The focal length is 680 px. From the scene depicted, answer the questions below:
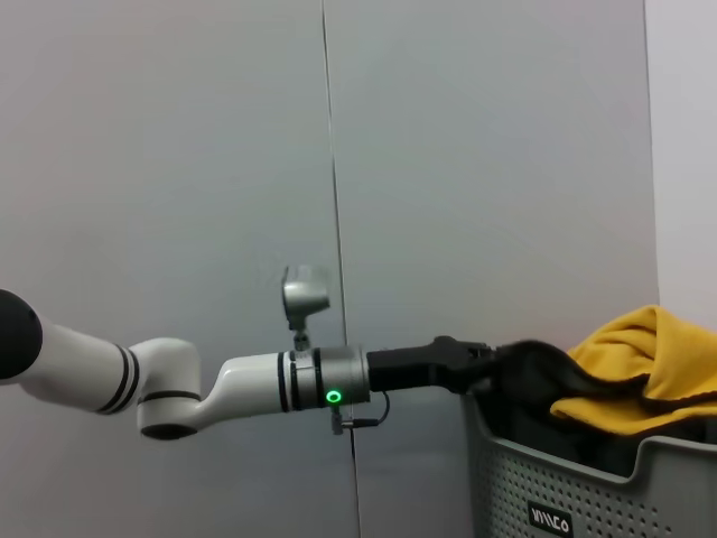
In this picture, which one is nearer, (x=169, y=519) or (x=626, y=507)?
(x=626, y=507)

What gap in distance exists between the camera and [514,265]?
0.79 metres

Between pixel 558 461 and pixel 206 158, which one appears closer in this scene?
pixel 558 461

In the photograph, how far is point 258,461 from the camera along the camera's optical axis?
716 millimetres

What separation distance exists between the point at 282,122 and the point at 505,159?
0.860 feet

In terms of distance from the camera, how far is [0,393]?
26.07 inches

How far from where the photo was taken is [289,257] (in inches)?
28.86

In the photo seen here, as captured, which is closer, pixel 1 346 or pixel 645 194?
pixel 1 346

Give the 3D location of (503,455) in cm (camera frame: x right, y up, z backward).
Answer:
(12.0, -16.1, -59.5)

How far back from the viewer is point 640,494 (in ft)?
1.51

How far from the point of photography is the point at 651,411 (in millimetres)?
620

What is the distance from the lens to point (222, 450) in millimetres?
707

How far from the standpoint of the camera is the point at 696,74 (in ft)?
2.65

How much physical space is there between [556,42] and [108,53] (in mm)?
505

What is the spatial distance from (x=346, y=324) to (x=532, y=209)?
0.854 feet

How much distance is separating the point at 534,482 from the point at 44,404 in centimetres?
46.8

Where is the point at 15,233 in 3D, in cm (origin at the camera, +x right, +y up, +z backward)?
(-34.4, 3.6, -67.3)
